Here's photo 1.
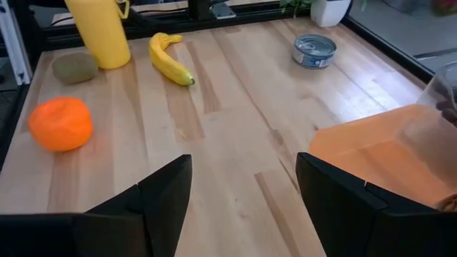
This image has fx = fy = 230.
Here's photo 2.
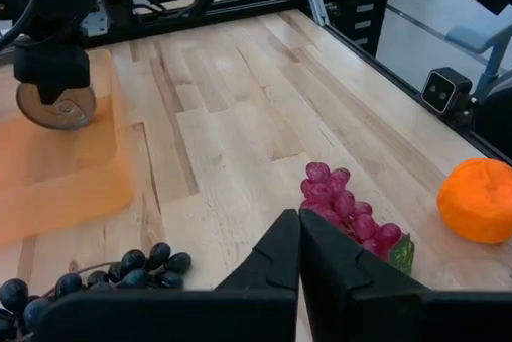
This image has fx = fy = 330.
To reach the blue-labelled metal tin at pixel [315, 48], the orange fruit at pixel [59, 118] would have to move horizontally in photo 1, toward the right.
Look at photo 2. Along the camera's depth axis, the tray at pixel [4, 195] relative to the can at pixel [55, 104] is closer.
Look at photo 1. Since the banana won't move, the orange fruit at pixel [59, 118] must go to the right in the image to meet it.
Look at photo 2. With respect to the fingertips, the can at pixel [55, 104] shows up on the left side of the frame.
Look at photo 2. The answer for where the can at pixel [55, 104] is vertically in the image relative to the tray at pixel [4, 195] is up.
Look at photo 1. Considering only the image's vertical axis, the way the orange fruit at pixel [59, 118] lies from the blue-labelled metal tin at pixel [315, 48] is down.
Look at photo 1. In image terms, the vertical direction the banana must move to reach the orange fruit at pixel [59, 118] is down.
